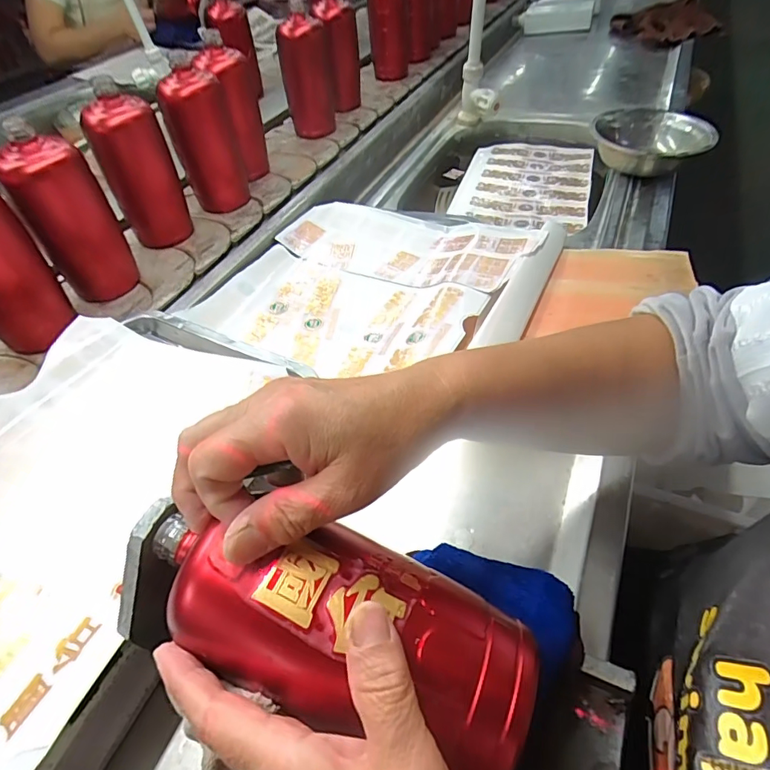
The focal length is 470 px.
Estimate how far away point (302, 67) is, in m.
0.822
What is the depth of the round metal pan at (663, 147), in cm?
71.8
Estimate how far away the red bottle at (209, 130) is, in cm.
66.7
